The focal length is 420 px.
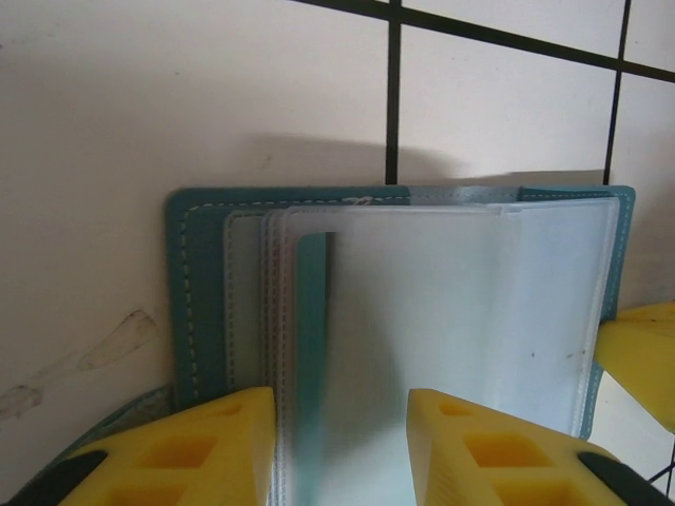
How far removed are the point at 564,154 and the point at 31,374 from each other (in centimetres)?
15.8

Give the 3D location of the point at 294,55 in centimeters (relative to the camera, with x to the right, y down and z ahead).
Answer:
(-0.9, -4.3, 8.9)

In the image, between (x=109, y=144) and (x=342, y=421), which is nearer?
(x=109, y=144)

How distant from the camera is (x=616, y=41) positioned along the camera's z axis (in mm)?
144

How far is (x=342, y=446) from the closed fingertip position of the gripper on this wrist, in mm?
14

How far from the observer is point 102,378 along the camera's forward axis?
0.081 meters

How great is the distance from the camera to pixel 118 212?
0.078 meters

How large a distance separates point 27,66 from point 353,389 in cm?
8.9

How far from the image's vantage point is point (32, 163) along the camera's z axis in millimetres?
70

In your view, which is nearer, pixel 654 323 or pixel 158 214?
pixel 158 214

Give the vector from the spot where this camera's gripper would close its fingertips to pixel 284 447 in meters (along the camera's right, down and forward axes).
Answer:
(-0.013, 0.009, 0.000)

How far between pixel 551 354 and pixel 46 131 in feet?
0.485

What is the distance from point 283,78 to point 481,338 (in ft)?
0.280

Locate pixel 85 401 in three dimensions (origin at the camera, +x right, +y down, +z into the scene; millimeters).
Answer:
(-49, 28, 80)

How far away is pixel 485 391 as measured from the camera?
0.403 feet

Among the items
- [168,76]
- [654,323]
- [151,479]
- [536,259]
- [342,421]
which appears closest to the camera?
[151,479]

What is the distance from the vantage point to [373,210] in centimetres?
9.4

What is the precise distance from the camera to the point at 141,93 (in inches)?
3.01

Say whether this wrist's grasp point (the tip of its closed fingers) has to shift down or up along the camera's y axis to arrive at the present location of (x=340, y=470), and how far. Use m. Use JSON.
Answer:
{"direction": "down", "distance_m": 0.018}

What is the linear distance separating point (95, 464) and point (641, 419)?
24.2 cm

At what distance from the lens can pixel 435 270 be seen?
104mm

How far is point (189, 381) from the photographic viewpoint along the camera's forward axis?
86mm

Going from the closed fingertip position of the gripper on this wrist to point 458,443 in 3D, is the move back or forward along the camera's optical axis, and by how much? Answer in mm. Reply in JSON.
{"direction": "back", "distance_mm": 27}

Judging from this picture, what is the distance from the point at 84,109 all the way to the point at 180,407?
0.061 meters

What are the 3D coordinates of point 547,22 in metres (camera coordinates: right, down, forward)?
(0.065, -0.071, 0.126)

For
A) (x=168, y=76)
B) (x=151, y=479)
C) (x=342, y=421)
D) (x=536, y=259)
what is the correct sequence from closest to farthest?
(x=151, y=479)
(x=168, y=76)
(x=342, y=421)
(x=536, y=259)
